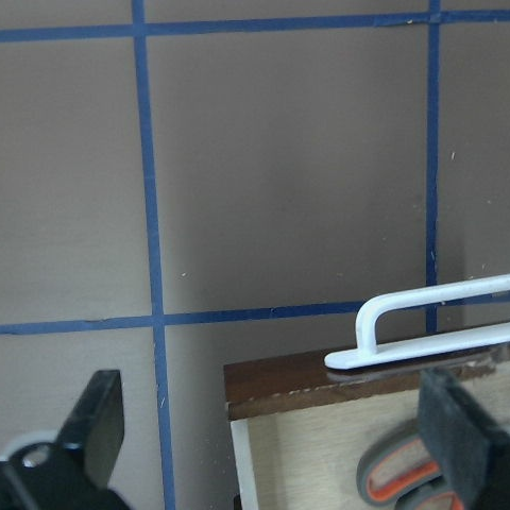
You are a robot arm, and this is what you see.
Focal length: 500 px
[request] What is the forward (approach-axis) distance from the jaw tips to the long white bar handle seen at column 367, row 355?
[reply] Approx. 11.1 cm.
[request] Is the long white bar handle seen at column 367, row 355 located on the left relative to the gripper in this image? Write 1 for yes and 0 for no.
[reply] 0
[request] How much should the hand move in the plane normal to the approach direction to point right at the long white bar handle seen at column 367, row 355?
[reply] Right: 5.9 cm, down: 4.1 cm.
